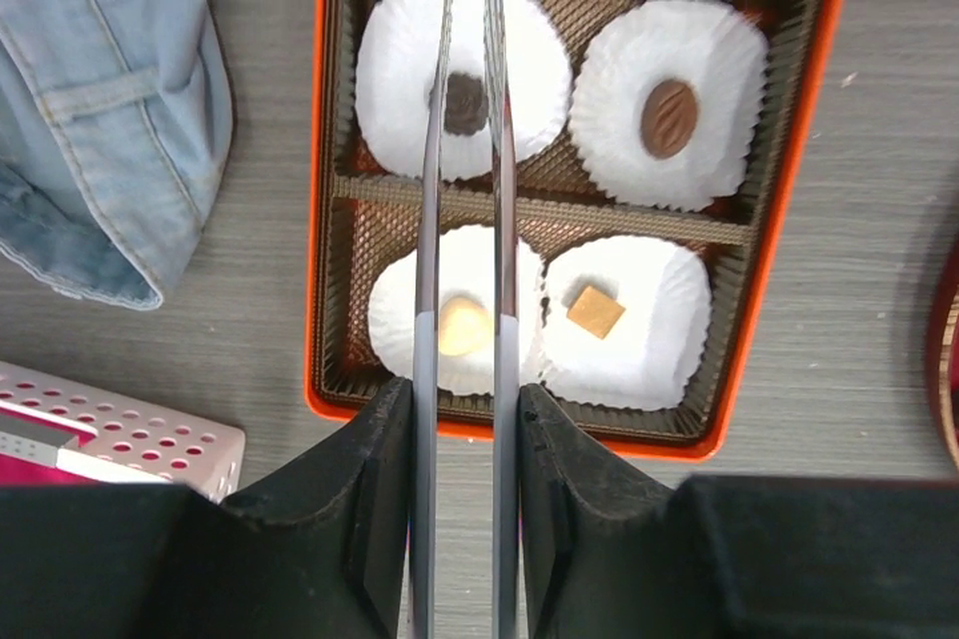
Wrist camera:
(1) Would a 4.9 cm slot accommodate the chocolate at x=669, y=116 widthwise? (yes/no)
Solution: Yes.
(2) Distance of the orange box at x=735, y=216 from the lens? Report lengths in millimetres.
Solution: About 261 mm.
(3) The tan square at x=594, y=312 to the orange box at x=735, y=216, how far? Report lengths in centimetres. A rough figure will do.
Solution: About 8 cm.
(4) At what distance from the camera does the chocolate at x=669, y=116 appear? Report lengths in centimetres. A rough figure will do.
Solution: About 27 cm.
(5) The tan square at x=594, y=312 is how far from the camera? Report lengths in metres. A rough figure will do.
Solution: About 0.29 m.
